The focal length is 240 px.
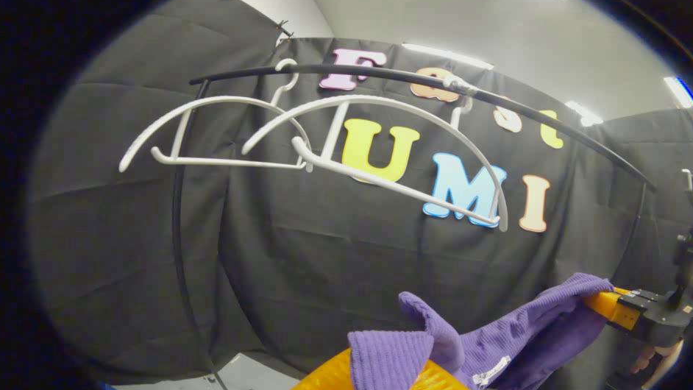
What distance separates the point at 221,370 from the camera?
83.1cm

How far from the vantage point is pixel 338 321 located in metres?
0.932

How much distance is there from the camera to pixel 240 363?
95.4 cm

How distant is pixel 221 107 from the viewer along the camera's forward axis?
3.112 feet

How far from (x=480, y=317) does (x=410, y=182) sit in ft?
2.746

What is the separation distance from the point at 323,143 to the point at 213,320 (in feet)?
3.693

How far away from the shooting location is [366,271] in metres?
0.937

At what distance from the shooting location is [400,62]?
1.117 metres

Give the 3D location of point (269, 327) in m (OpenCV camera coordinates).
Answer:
(-0.422, 0.757, 0.986)

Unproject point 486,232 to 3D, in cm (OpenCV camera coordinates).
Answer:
(62.3, 17.7, 89.9)

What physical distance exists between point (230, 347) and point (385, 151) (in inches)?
56.48

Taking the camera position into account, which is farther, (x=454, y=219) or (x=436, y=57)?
(x=436, y=57)

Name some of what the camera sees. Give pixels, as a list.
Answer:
- purple garment [524, 330]

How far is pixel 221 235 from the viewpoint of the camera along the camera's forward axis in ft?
3.249

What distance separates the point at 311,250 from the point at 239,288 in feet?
1.492

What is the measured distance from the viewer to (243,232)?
3.239ft
